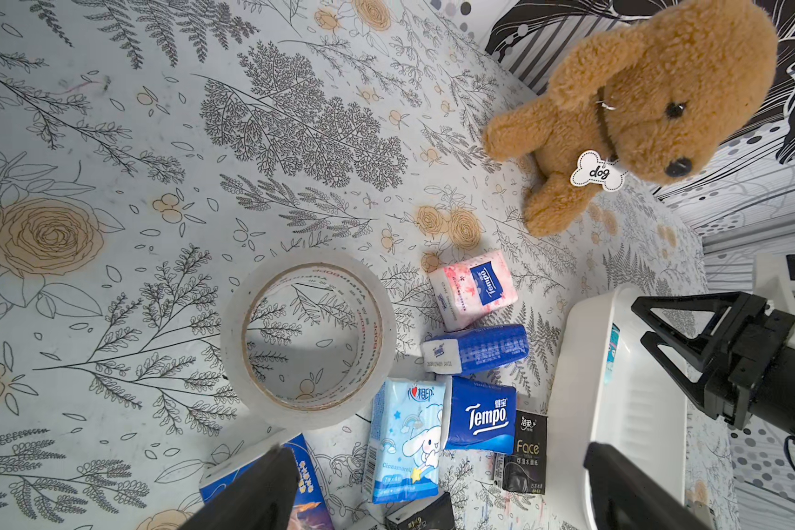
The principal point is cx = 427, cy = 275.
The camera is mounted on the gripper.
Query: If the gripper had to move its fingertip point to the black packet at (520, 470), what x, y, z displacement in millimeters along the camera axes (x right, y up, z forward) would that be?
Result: (74, -102, 175)
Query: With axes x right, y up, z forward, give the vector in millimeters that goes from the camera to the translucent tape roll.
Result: (-89, -24, 225)
